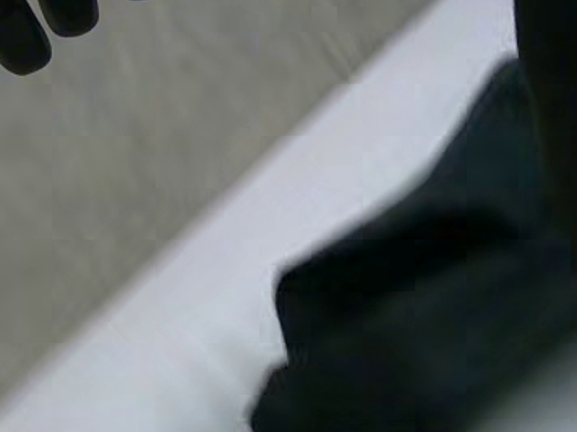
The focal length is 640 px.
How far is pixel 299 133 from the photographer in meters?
0.630

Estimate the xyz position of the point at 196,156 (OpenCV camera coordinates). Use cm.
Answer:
(-8.6, -5.6, 59.2)

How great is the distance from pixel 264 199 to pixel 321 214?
0.078 m

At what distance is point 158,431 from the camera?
1.286 ft

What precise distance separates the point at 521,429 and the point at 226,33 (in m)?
0.442

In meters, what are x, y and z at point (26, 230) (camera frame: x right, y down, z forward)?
(-0.225, 0.012, 0.536)

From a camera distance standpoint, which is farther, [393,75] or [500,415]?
[393,75]

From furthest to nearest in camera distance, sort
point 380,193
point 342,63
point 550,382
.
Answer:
point 342,63 → point 380,193 → point 550,382

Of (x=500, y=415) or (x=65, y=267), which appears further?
(x=65, y=267)

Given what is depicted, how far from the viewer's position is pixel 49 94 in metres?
0.523

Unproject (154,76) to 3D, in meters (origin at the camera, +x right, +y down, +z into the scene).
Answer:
(-0.119, -0.124, 0.560)

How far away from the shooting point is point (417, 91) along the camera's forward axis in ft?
1.890

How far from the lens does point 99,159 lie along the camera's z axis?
0.552m

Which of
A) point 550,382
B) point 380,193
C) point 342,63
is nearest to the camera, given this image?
point 550,382

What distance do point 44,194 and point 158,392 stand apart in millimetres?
214

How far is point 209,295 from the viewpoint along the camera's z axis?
1.621 ft

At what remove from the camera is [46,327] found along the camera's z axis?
559mm

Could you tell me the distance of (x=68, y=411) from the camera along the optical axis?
1.555ft

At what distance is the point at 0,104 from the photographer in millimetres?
507

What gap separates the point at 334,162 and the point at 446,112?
0.102 metres

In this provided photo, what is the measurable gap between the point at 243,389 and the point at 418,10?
0.463 metres

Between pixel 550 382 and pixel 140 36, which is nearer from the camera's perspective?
pixel 550 382

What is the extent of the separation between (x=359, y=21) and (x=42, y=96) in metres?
0.316
